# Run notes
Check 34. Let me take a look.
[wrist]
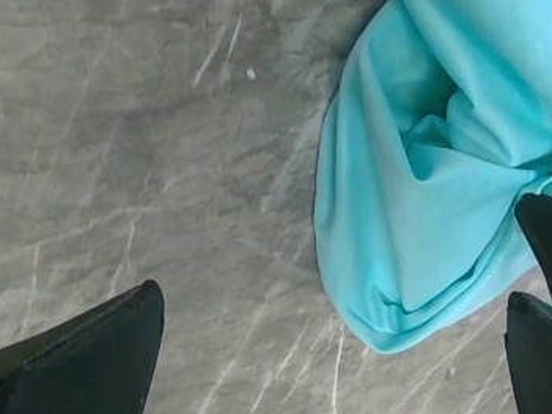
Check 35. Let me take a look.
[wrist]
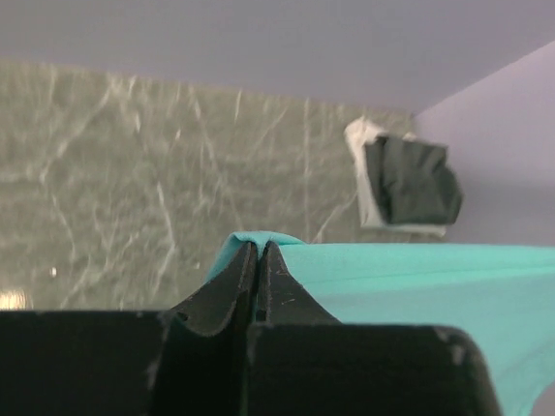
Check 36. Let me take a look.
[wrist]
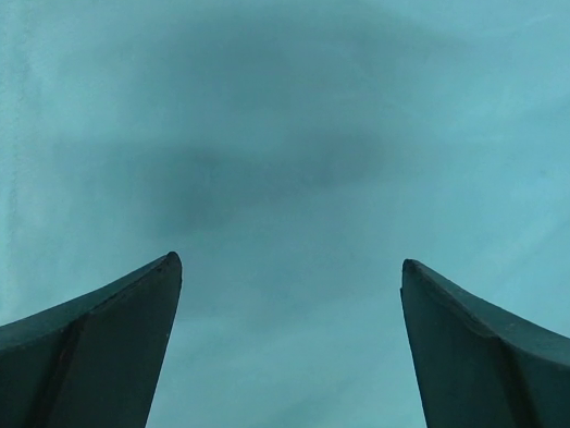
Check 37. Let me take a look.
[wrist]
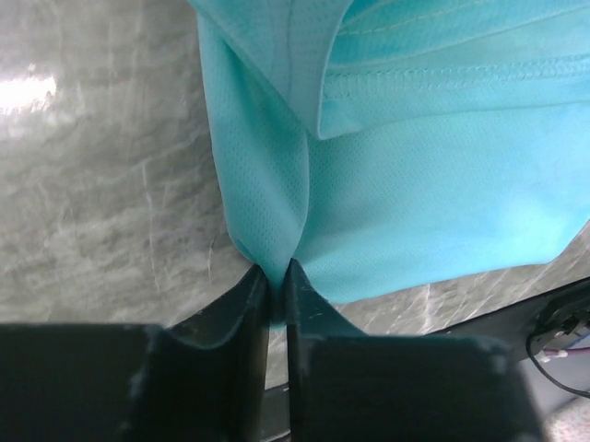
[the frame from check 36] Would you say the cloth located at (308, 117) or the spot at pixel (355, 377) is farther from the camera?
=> the spot at pixel (355, 377)
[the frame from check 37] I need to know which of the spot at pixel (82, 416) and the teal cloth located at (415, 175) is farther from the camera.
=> the teal cloth located at (415, 175)
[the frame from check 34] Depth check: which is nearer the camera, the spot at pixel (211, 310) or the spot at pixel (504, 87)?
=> the spot at pixel (504, 87)
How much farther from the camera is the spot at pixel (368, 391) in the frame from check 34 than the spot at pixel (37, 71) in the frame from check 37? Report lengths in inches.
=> 10.0 inches
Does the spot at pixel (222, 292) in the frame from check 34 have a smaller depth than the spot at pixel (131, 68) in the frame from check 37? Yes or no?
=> no
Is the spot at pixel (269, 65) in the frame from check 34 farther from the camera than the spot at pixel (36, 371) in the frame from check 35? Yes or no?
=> yes
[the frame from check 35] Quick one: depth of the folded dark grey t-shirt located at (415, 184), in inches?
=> about 30.4 inches
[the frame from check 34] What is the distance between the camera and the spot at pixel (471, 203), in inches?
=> about 9.3 inches
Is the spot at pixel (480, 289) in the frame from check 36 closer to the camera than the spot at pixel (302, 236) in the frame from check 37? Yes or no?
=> no
